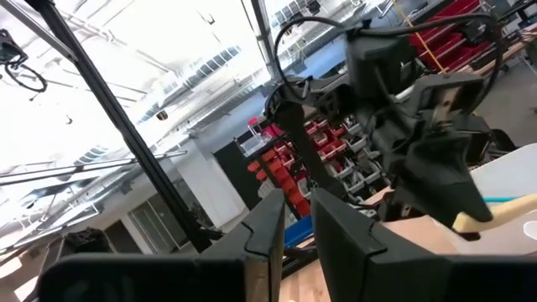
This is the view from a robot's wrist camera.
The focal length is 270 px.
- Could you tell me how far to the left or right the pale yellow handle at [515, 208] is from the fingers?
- 7.5 inches to the right.
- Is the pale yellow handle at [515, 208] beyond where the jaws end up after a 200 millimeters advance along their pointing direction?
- Nope.
